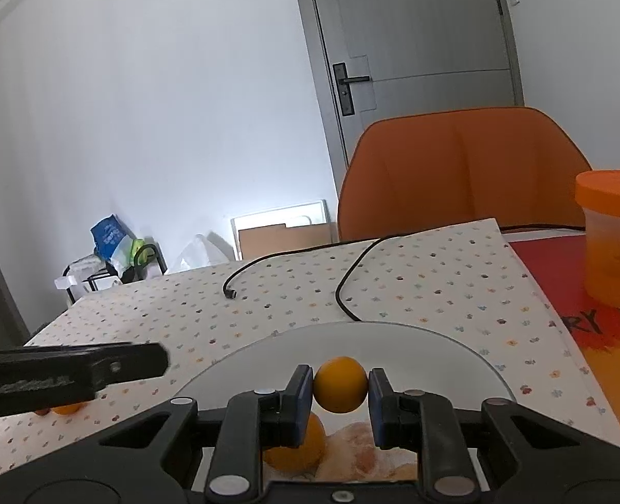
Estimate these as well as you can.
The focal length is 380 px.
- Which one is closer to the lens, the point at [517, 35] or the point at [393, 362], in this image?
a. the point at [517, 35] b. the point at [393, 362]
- b
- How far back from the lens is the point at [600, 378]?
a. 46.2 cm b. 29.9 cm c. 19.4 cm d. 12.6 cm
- c
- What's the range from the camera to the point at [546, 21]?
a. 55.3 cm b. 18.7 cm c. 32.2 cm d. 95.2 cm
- d
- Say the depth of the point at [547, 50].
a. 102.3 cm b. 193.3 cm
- a
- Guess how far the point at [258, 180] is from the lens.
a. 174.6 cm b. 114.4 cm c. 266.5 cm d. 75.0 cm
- a
